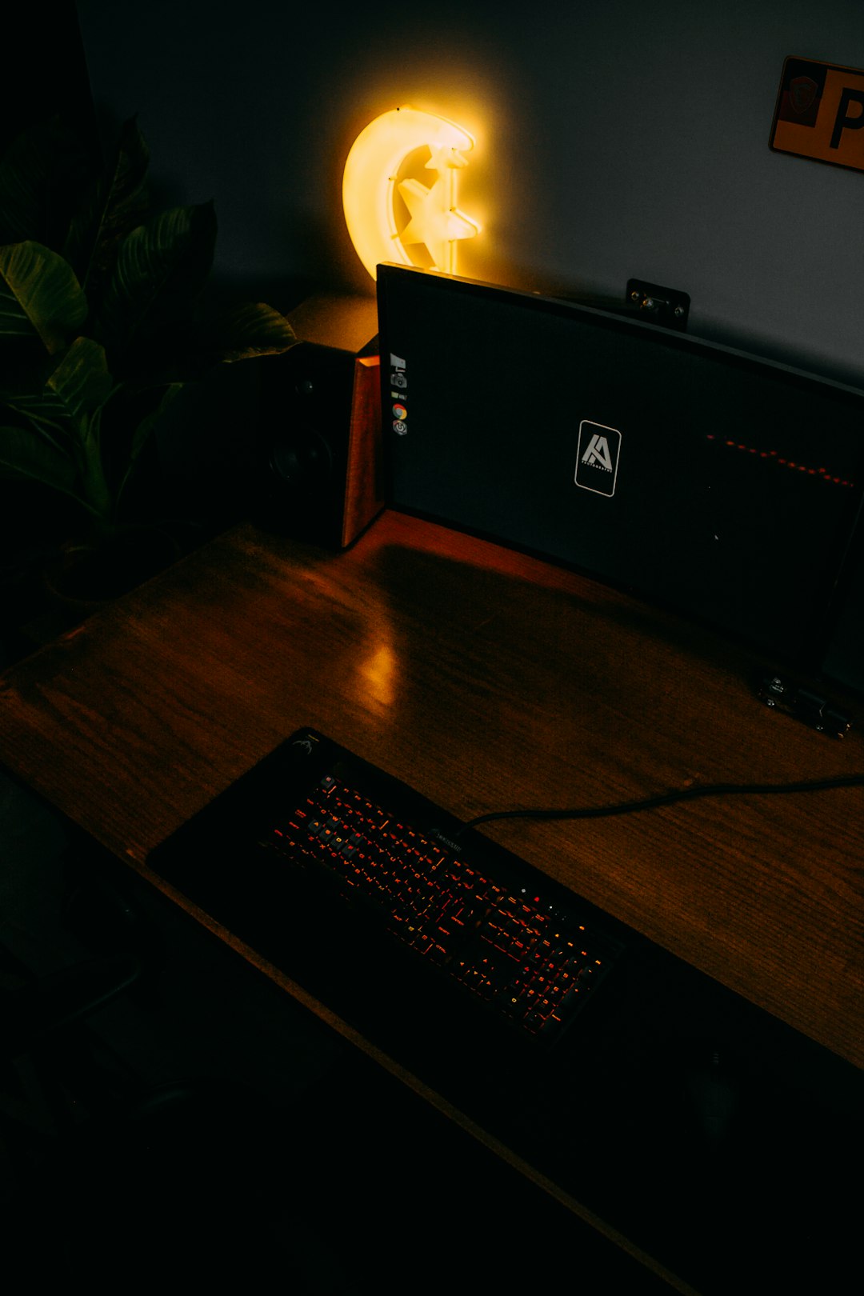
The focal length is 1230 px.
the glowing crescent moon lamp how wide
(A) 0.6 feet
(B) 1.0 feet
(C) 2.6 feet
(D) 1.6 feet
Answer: A
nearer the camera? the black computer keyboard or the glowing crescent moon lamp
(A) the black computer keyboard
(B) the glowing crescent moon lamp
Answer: A
